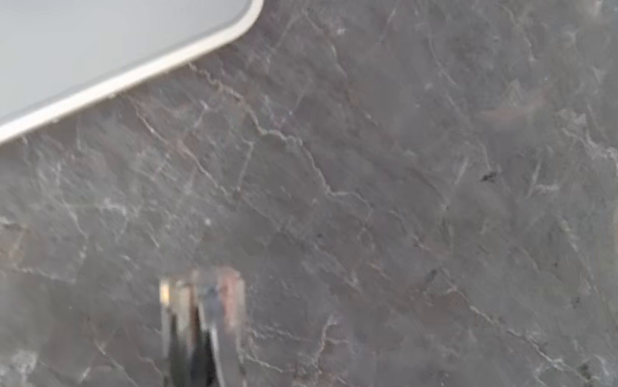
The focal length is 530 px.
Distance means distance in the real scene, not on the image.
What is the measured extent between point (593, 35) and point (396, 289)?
11.0 cm

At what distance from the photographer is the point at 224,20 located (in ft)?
0.387

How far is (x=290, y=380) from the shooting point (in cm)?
15.5

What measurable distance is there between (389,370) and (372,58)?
0.297 ft

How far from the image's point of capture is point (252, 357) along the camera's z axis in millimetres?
148

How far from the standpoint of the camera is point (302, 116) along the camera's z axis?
153 mm

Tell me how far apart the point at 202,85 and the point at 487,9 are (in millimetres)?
98

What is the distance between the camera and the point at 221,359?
7.9 cm

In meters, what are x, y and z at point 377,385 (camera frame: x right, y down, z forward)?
(0.021, 0.059, 0.173)

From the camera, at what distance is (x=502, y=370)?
0.662ft

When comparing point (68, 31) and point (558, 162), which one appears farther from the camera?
point (558, 162)

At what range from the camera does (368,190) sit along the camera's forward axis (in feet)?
0.546

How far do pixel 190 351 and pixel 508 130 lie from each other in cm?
14.9

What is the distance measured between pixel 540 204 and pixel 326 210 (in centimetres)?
8.8

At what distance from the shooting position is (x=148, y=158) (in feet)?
0.427

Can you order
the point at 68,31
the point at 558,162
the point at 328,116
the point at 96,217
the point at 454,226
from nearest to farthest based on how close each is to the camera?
the point at 68,31 → the point at 96,217 → the point at 328,116 → the point at 454,226 → the point at 558,162

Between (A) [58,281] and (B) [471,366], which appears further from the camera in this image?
(B) [471,366]

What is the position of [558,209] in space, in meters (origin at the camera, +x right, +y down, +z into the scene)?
(0.086, 0.007, 0.210)

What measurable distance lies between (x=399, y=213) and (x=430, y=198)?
0.042ft

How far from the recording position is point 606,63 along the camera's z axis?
0.217 metres

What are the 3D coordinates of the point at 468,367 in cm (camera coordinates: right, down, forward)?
(5.4, 5.8, 19.3)

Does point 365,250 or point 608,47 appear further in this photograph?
point 608,47

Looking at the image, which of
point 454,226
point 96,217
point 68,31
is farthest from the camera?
point 454,226
